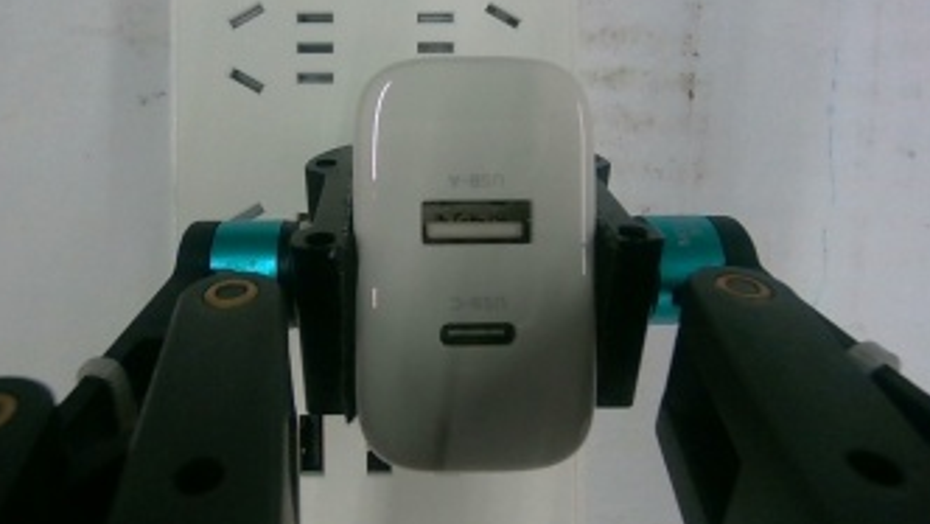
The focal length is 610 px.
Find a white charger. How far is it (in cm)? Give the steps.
Position in the image: (474, 332)
Opposite edges: (471, 59), (477, 468)
Size in pixels = √((477 − 471)² + (468 − 59)²) = 409 px
True size ≈ 6.0 cm
Depth = focal length × true size / size in pixels = 610 × 6.0 / 409 = 8.9 cm
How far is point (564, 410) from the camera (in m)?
0.09
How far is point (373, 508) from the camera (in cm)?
12.6
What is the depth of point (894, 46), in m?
0.16
